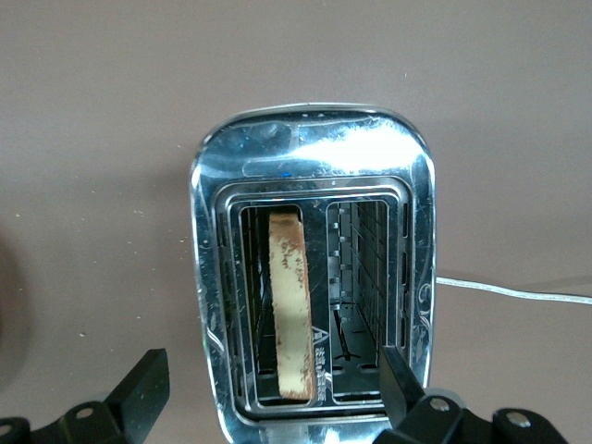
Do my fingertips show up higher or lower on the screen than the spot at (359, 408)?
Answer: higher
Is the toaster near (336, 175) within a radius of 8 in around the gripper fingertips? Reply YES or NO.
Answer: YES
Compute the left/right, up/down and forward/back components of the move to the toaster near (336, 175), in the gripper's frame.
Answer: right by 1.3 in; up by 3.2 in; forward by 2.0 in
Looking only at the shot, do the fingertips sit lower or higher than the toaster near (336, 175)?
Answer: lower
